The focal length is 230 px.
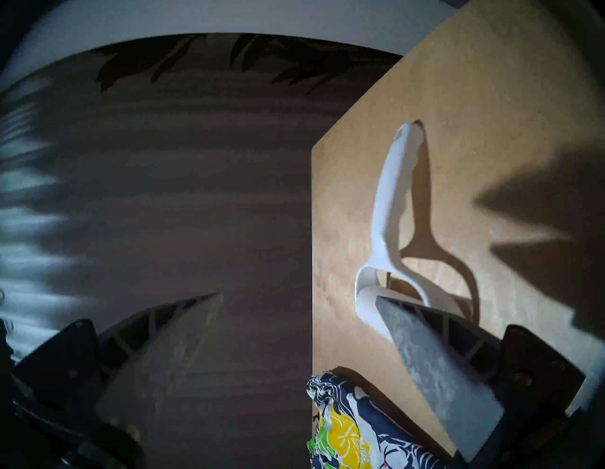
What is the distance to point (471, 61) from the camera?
0.416ft

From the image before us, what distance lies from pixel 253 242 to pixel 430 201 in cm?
104.2

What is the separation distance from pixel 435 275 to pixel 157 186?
1.200 metres

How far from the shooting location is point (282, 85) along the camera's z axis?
105.9 centimetres

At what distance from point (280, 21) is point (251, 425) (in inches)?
74.27

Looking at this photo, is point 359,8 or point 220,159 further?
point 220,159

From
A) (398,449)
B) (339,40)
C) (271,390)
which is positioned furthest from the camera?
(271,390)

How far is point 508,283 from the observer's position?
0.388 ft

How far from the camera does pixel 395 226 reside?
18.1cm

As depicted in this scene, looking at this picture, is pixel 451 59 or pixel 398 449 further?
pixel 398 449

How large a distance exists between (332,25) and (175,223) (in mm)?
1024

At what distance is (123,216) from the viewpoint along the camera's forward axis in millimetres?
1038

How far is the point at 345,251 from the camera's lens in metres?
0.372

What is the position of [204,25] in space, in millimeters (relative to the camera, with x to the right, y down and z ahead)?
(-199, -435, 404)

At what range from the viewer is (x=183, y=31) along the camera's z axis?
40.8cm

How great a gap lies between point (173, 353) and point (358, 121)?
327 millimetres

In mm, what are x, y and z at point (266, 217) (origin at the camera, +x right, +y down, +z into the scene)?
(-166, -74, 1157)

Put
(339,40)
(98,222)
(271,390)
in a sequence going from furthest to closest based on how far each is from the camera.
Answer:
1. (271,390)
2. (98,222)
3. (339,40)

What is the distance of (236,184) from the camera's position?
3.630 feet

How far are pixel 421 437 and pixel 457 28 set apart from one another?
354mm

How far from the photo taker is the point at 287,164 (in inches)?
44.57

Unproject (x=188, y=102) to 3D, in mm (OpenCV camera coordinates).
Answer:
(-524, -616, 1013)

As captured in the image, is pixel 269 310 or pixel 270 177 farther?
pixel 269 310
